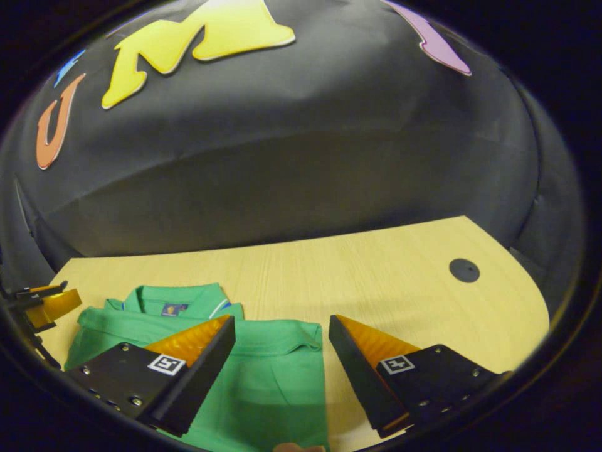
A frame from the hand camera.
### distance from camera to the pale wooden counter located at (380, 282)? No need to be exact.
23 cm

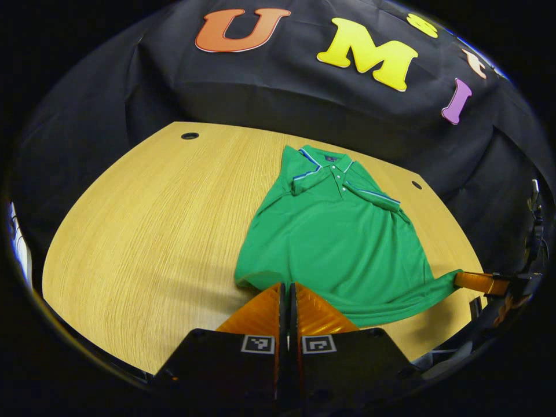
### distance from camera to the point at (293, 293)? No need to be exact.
12 cm

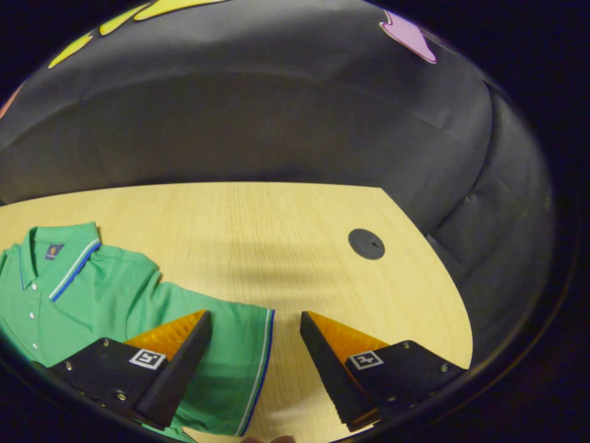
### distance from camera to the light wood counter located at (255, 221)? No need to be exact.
22 cm

